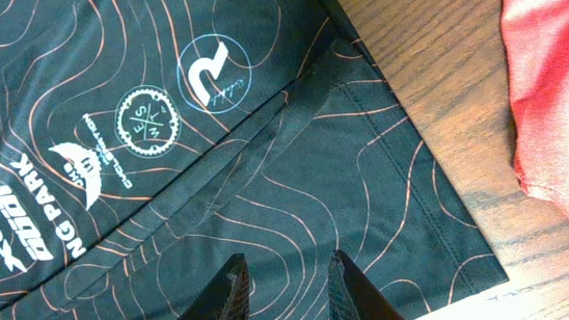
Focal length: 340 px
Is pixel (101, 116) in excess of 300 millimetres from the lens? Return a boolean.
false
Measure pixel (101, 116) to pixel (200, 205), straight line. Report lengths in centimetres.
8.4 centimetres or so.
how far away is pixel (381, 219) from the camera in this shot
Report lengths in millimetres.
It's about 190 millimetres away.
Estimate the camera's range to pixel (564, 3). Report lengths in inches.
That's 5.9 inches.
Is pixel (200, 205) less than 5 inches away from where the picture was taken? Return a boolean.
false
